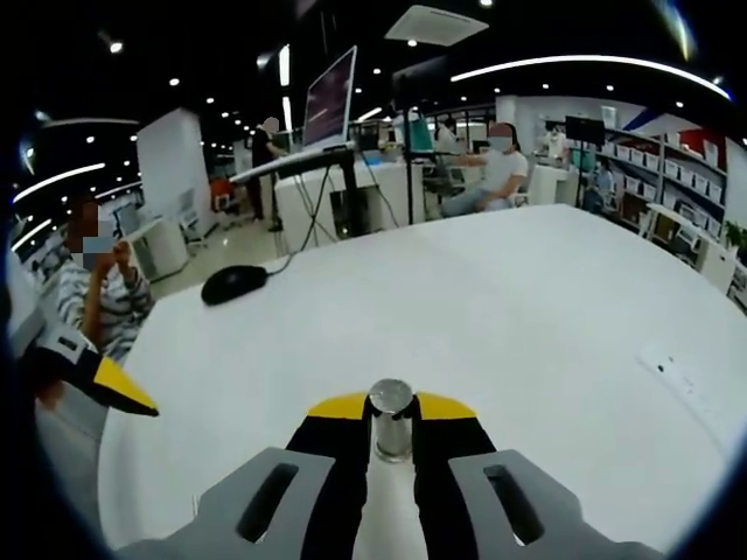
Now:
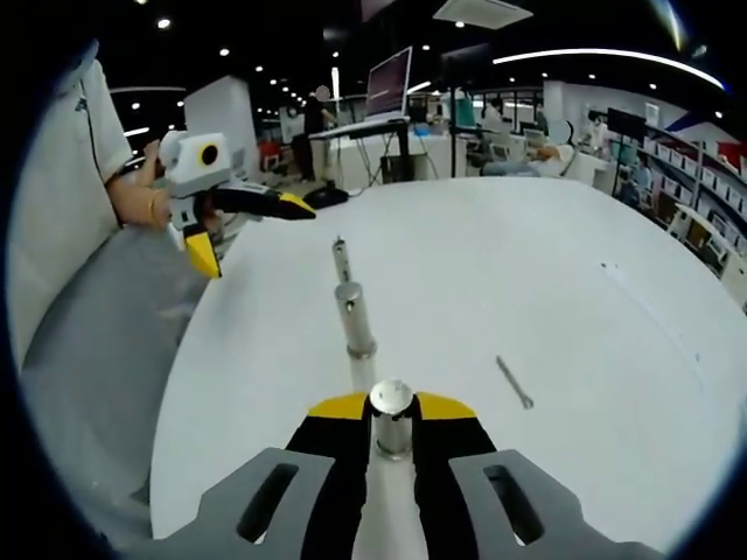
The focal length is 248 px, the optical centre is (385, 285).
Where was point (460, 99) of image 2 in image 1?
[414, 121]
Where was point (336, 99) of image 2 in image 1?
[289, 131]
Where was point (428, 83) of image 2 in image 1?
[379, 109]
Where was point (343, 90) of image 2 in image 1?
[295, 121]
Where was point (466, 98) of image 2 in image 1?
[420, 120]
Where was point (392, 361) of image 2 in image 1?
out of view
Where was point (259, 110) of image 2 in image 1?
[213, 145]
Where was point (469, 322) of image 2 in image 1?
out of view
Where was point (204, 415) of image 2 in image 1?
out of view
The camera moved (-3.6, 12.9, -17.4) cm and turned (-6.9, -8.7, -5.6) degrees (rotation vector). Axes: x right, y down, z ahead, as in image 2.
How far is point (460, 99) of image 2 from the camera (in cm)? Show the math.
Same point in image 1: (414, 121)
Lens distortion: too large to triangulate
Estimated depth ≈ 138.8 cm
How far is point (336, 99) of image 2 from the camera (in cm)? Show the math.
Same point in image 1: (289, 131)
Lens distortion: too large to triangulate
Estimated depth ≈ 399.9 cm
